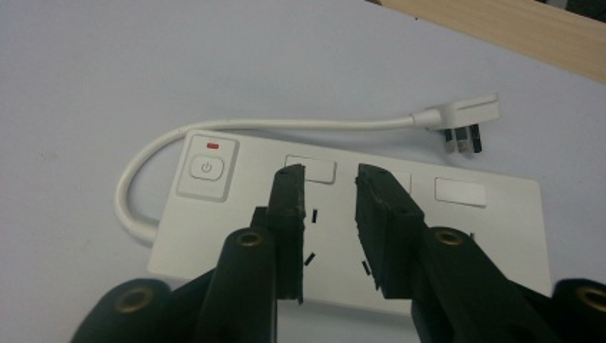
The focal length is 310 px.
**is the camera less than 80 mm away from the spot at pixel (503, 180)
(A) No
(B) Yes**
(A) No

**is the camera less than 100 mm away from the spot at pixel (572, 135)
(A) No
(B) Yes**
(A) No

**is the camera less than 200 mm away from the spot at pixel (318, 66)
(A) No
(B) Yes**
(A) No

**is the camera less than 200 mm away from the spot at pixel (382, 217)
(A) No
(B) Yes**
(B) Yes

